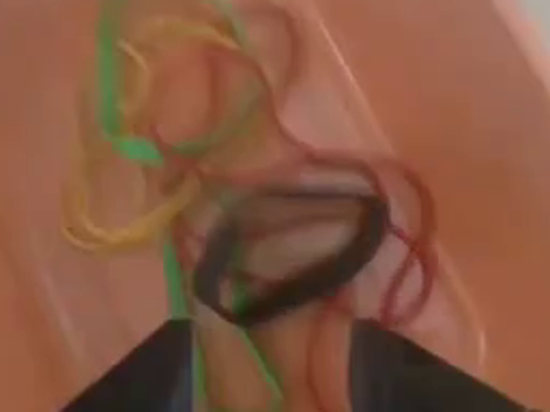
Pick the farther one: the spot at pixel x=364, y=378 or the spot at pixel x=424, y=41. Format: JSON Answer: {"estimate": "spot at pixel x=424, y=41"}
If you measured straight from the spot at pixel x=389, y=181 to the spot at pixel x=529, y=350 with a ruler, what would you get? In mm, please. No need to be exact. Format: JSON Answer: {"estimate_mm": 60}
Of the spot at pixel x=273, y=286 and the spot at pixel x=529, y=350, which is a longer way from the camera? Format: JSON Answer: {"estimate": "spot at pixel x=273, y=286"}
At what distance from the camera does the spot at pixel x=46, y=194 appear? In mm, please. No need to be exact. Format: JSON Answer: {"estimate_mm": 212}
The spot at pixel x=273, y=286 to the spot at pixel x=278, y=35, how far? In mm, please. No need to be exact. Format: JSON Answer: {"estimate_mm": 77}
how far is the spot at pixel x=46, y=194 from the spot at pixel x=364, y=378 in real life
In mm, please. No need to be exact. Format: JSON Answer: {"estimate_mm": 146}
